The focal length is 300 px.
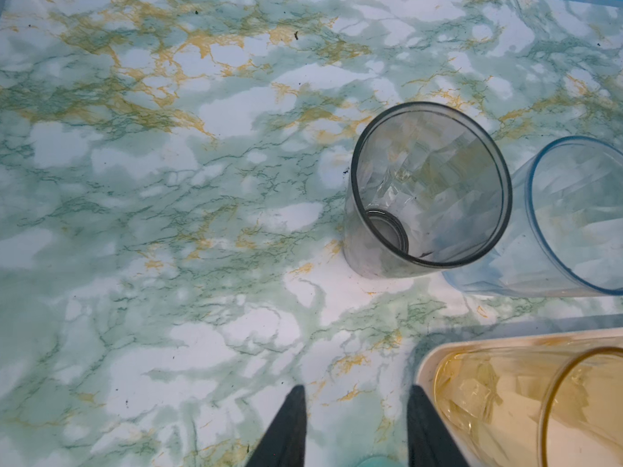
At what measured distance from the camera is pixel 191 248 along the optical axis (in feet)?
0.92

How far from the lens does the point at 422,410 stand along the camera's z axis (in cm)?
7.7

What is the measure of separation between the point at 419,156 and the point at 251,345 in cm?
19.2

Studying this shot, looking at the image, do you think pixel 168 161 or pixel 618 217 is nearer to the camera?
pixel 618 217

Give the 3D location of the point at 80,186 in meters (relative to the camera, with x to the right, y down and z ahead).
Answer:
(-0.196, -0.038, 0.291)

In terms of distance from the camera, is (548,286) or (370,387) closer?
(548,286)

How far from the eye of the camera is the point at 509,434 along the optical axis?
0.14m

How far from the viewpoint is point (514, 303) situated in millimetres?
273

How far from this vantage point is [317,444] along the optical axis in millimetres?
245

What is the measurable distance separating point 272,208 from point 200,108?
0.394 ft

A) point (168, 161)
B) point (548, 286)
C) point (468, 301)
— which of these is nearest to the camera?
point (548, 286)

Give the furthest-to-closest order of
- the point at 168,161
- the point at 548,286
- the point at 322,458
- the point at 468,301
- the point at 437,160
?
the point at 168,161 → the point at 468,301 → the point at 322,458 → the point at 437,160 → the point at 548,286

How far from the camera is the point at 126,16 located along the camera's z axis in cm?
33.7

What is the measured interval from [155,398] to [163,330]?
0.05 meters

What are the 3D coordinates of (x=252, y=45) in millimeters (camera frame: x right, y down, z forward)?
(-60, -189, 335)

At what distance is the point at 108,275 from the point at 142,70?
0.619 feet

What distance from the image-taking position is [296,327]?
10.46 inches

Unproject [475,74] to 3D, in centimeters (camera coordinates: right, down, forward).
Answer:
(19.7, -17.7, 33.9)

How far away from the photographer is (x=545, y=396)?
0.397ft

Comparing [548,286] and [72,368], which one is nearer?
[548,286]

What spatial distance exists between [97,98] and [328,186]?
0.751 ft

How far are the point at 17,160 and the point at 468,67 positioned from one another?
457 mm

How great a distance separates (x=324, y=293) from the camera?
0.896 feet
